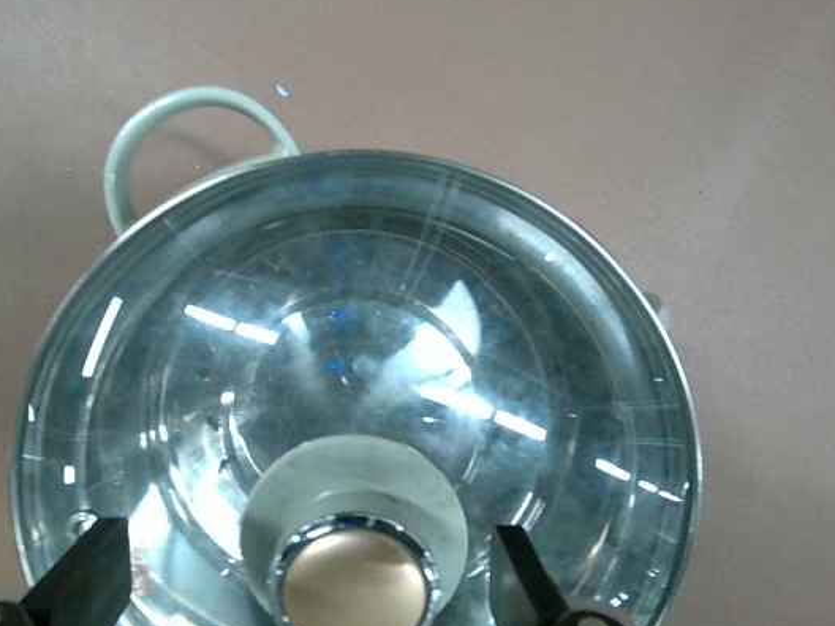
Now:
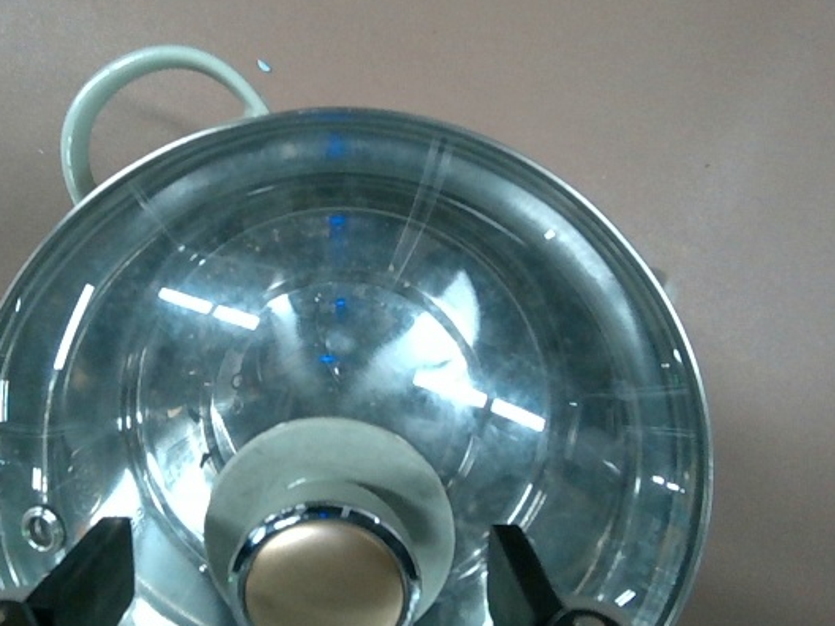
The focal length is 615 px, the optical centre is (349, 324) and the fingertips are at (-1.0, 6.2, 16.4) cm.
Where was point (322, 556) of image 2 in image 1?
[352, 561]
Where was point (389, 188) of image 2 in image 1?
[402, 216]
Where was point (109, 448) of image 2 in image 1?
[136, 453]
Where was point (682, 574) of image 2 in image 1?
[672, 578]
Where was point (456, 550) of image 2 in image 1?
[468, 555]
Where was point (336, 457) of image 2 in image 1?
[361, 471]
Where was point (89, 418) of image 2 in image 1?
[119, 424]
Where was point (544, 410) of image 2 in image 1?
[546, 422]
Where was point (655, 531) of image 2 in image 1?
[648, 539]
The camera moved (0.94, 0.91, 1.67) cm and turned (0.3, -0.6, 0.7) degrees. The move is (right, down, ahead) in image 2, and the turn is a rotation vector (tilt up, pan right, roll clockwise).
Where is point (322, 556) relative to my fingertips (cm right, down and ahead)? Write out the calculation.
Match in image 1: (352, 561)
Lens distortion: small
Without the rotation = (352, 561) rotated by (-0.3, 0.6, -0.7) degrees = (361, 565)
Shift in x = 361 - 322 = 39 px
Pixels from centre = 361 - 349 = 12 px
Depth = (focal length * move right - pixels from centre * move ahead) / shift = (615 * 0.94 - 12 * 1.67) / 39 = (578.1 - 20.04) / 39 = 558.06 / 39 = 14.3 cm
Right of the camera = (x - centre x) * depth / focal length = (322 - 349) * 14.3 / 615 = -0.6 cm
Down from the camera = (y - centre y) * depth / focal length = (556 - 324) * 14.3 / 615 = 5.4 cm
From the fingertips = (right, down, depth) - fingertips = (-0.6, 5.4, 14.3) - (-1.0, 6.2, 16.4) = (0.4, -0.8, -2.1) cm
Would the fingertips close on that exact spot? yes
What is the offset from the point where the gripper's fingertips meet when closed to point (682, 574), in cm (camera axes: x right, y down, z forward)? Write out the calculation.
Match in image 1: (672, 578)
Lens distortion: small
Without the rotation = (672, 578) rotated by (-0.3, 0.6, -0.7) degrees = (684, 579)
Shift in y = 579 - 574 = 5 px, too small to triangulate
Depth by eye ≈ 19.3 cm
Right of the camera ≈ 10.6 cm
Down from the camera ≈ 7.9 cm
From the fingertips = (right, down, depth) - fingertips = (10.6, 7.9, 19.3) - (-1.0, 6.2, 16.4) = (11.6, 1.7, 2.9) cm
Would the fingertips close on that exact spot? no
